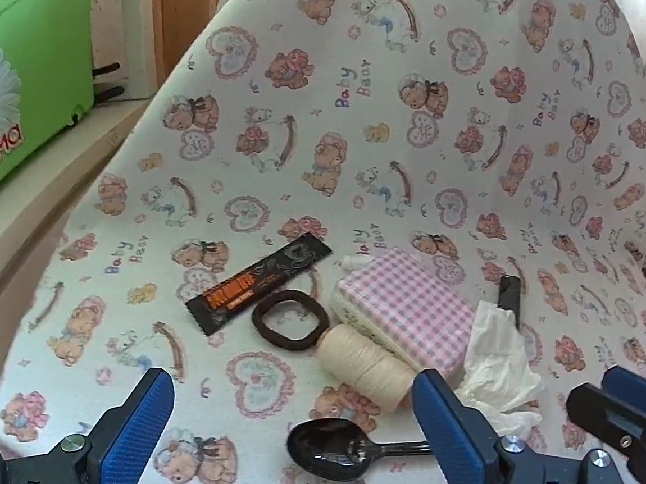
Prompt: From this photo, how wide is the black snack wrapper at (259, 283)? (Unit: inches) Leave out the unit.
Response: 0.8

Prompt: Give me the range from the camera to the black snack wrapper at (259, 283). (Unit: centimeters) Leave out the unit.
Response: 19.6

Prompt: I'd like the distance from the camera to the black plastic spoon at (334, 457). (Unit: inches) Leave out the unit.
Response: 5.0

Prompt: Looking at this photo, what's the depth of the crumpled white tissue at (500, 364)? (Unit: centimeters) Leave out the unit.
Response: 14.4

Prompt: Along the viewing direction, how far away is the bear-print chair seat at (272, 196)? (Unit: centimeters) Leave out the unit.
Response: 25.4

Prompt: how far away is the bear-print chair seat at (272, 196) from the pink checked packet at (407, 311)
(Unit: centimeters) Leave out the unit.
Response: 14.1

